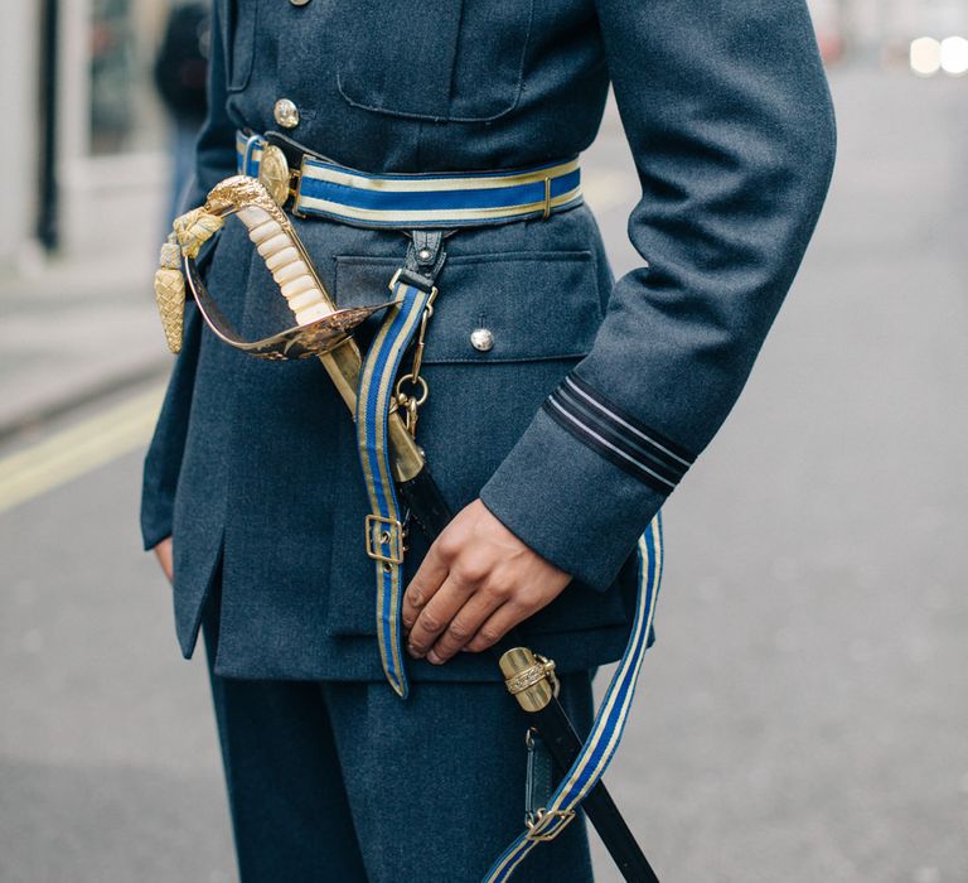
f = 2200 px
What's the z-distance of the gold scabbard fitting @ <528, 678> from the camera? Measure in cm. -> 163.1
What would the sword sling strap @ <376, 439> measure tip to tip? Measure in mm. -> 337
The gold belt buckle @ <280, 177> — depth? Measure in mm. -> 1686
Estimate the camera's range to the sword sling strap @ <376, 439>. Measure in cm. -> 161.7
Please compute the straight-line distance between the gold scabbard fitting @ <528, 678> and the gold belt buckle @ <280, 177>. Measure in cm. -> 42.7
